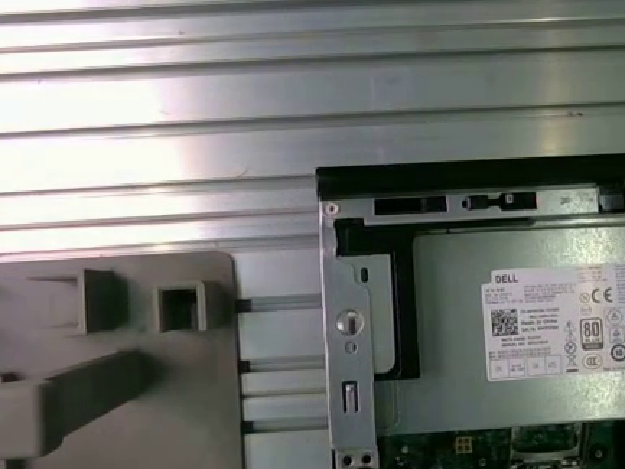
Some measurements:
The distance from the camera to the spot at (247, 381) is 37.4 centimetres.
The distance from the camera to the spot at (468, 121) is 38.4 centimetres.
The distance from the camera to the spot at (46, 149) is 39.4 centimetres.
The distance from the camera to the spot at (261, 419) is 37.1 centimetres.
